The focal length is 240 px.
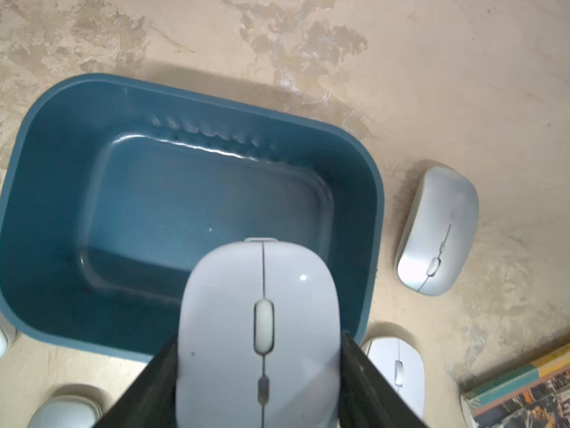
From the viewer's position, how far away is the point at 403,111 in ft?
0.830

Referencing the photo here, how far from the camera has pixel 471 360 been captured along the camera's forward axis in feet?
0.812

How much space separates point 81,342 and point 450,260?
286mm

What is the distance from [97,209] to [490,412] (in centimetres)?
38.8

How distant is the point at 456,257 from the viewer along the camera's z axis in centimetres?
22.8

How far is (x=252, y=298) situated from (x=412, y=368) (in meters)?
0.210

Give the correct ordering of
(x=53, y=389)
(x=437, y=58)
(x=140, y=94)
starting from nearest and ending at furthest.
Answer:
(x=140, y=94) < (x=53, y=389) < (x=437, y=58)

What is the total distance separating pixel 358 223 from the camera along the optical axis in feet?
0.631

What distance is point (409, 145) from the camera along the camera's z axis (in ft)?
0.827

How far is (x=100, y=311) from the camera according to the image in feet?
0.569

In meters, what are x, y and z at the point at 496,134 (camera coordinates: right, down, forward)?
(0.214, -0.075, 0.266)

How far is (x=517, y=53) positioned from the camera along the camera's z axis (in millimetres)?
276

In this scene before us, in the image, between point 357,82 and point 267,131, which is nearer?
point 267,131

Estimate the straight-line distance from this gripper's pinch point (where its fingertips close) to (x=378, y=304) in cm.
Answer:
17.5

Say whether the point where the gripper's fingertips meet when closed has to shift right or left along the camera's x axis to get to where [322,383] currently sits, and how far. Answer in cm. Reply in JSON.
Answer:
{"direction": "right", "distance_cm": 2.0}

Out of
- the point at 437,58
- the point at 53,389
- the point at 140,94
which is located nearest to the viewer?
the point at 140,94

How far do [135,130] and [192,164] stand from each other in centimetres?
5.8

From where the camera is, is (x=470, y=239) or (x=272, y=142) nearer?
(x=272, y=142)

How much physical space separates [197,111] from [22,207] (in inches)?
5.14

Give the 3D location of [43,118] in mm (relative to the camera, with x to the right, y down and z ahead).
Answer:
(-162, -59, 145)

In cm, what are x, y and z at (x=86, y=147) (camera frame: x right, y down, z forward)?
(-16.4, -5.1, 18.3)

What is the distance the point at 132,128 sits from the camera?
0.663 feet

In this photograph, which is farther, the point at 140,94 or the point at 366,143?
the point at 366,143

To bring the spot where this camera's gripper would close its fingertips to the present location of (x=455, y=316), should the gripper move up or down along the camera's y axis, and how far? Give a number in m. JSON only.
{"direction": "down", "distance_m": 0.042}

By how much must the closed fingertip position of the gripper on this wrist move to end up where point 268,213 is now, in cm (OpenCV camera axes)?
(-0.8, -5.0, 12.7)

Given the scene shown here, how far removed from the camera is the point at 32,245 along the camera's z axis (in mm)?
149

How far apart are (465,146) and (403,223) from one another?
99 mm
